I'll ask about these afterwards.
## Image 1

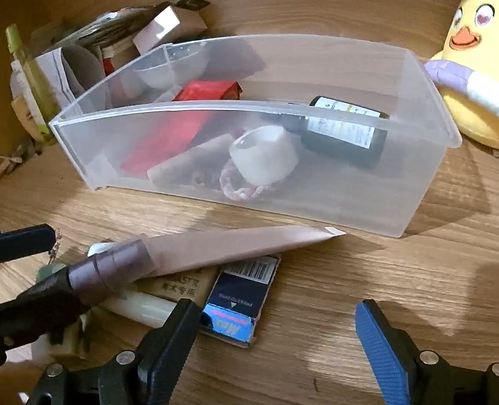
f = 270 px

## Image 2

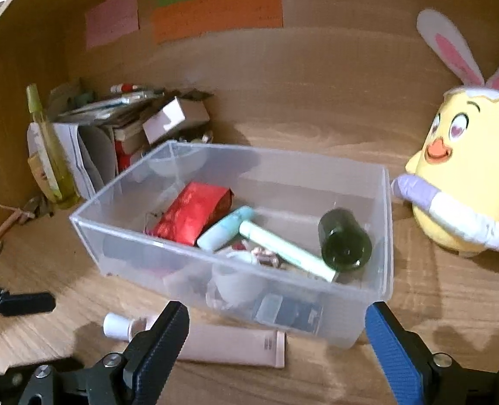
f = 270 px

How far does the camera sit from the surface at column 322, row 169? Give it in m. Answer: 0.267
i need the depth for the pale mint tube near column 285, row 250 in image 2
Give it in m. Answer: 0.234
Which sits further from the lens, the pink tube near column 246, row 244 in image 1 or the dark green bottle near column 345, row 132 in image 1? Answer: pink tube
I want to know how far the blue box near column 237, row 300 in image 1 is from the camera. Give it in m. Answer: 0.121
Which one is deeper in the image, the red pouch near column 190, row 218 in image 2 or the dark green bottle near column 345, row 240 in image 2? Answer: red pouch
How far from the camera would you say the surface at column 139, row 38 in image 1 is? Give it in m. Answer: 0.287
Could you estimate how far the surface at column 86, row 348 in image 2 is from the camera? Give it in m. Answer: 0.179
